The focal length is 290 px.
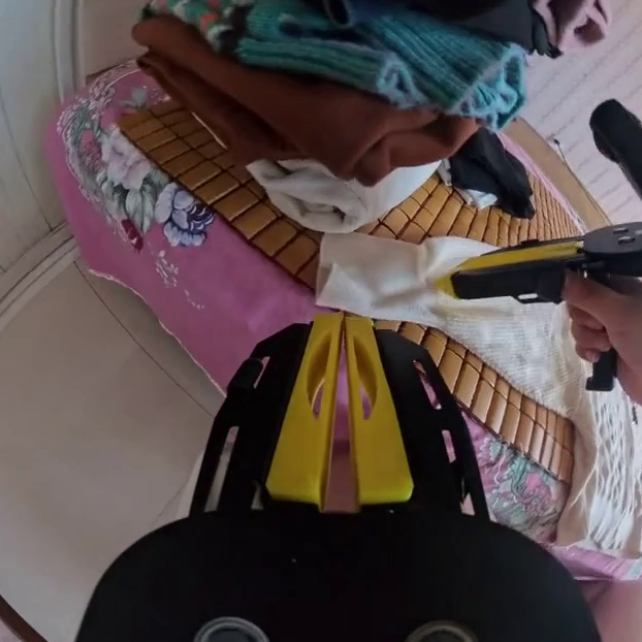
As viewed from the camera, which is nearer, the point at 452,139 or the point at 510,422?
the point at 452,139

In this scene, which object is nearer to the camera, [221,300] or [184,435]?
[221,300]

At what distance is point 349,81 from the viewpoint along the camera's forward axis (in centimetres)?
10.7

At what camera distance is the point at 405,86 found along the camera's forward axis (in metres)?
0.111

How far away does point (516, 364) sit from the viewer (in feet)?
0.936

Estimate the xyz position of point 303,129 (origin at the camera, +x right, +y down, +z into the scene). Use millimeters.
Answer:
(-10, -94, 126)

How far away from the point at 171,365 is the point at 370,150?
28.43 inches

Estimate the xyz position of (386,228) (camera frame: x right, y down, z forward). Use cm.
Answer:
(7.0, -10.1, 30.2)

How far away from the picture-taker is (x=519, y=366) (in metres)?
0.286

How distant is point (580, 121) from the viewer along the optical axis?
3.379 feet

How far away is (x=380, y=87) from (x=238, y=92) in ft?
0.270

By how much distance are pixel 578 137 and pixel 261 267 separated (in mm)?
2106

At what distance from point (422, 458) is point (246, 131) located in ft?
0.572

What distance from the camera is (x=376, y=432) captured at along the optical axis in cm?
7.3

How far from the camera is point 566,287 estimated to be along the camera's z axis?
145 mm

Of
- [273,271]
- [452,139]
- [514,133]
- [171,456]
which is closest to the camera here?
[452,139]

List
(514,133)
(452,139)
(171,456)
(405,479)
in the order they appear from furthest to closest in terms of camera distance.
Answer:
(514,133) > (171,456) > (452,139) > (405,479)

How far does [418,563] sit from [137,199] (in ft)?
1.101

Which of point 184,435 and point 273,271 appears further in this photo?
point 184,435

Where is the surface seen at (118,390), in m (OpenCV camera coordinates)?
(-0.510, 0.173, 0.623)

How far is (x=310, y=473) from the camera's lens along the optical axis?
0.065m

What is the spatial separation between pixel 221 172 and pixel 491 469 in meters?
0.411

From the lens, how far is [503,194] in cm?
41.8
